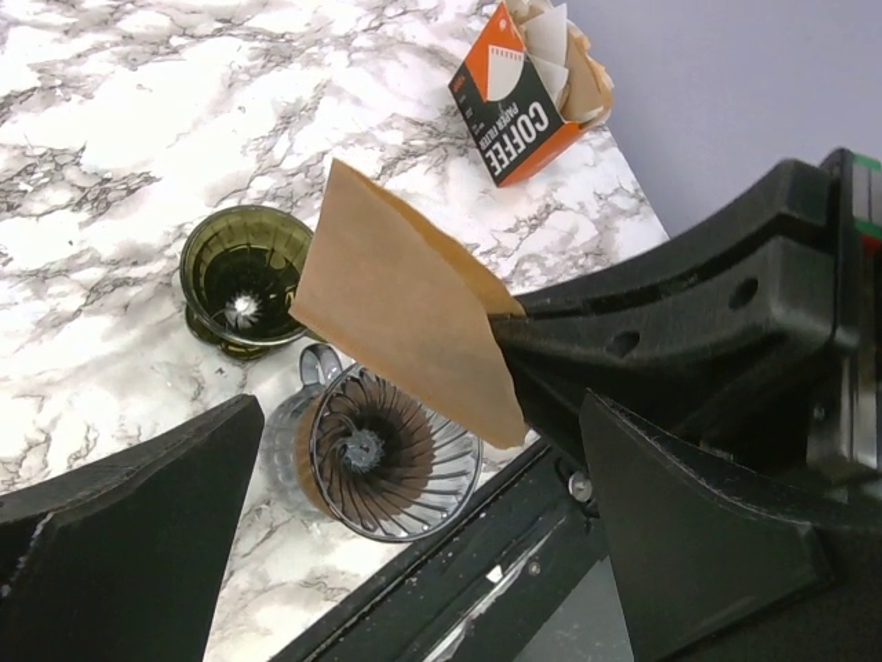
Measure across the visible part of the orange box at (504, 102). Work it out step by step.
Actual span ≈ 14.2 cm
Endpoints: (471, 48), (543, 164)
Span in pixels = √((543 − 471)² + (164 − 48)²) = 137 px
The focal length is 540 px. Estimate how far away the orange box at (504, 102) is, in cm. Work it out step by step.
Distance from the camera = focal length × actual span / span in pixels = 540 × 14.2 / 137 = 56.0 cm
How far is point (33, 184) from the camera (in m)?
0.403
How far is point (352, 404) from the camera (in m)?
0.343
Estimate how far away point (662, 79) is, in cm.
69.3
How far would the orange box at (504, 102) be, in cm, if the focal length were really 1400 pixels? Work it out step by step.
Distance from the camera = focal length × actual span / span in pixels = 1400 × 14.2 / 137 = 145.1 cm
